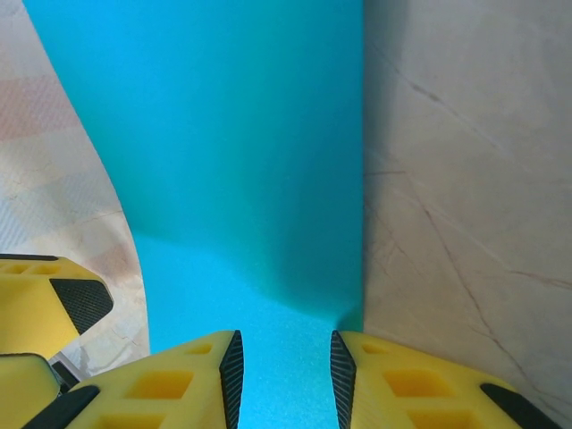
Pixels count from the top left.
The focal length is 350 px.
- tool tip to the teal paper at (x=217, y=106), distance please
Measure in inches. Tell me briefly.
- It measures 2.5 inches.
